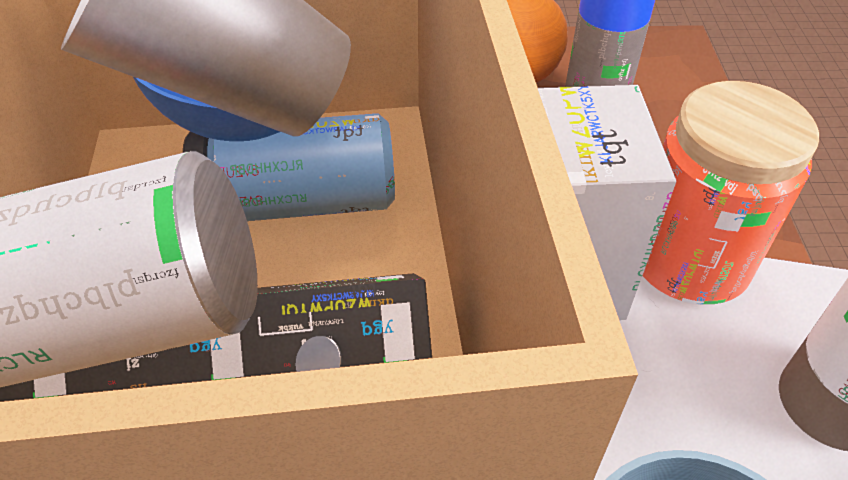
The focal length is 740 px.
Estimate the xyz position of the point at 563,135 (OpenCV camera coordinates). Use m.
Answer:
(0.071, -0.053, 0.379)

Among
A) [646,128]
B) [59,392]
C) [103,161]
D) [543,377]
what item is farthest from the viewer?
[103,161]

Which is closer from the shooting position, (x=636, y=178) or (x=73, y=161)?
(x=636, y=178)

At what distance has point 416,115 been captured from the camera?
0.568 metres

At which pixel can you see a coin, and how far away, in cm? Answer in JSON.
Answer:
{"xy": [318, 355], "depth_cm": 33.0}

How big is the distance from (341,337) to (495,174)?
0.372 ft

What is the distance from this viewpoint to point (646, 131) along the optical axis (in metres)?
0.381

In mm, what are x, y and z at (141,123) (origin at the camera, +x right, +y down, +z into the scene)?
(-212, -87, 556)

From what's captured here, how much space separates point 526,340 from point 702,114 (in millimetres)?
209

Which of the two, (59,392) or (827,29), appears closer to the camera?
(59,392)

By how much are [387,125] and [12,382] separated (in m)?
0.273

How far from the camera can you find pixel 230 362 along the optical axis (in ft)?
1.095

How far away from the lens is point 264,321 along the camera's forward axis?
335mm

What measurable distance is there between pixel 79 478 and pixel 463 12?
22.9 cm

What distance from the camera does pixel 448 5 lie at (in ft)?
1.177

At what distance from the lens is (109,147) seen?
54.3 centimetres

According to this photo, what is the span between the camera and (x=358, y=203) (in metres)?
0.470

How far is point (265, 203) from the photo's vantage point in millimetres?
460
